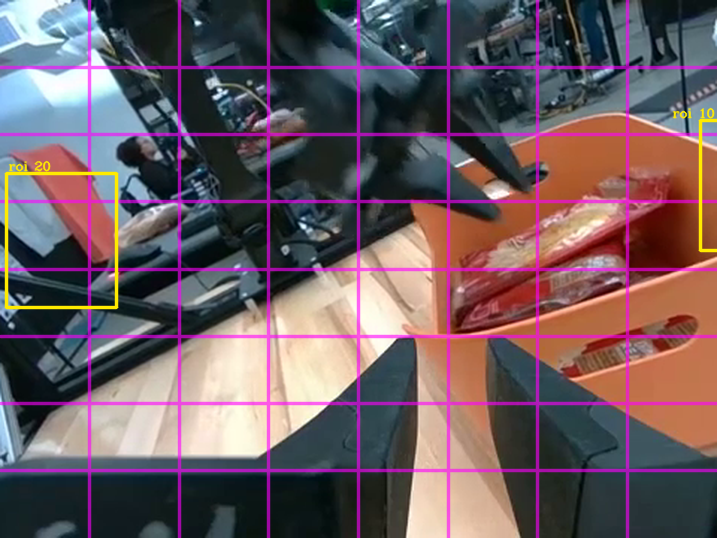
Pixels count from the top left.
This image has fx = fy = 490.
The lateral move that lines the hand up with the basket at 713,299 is 112 mm right.
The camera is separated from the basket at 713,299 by 196 mm.
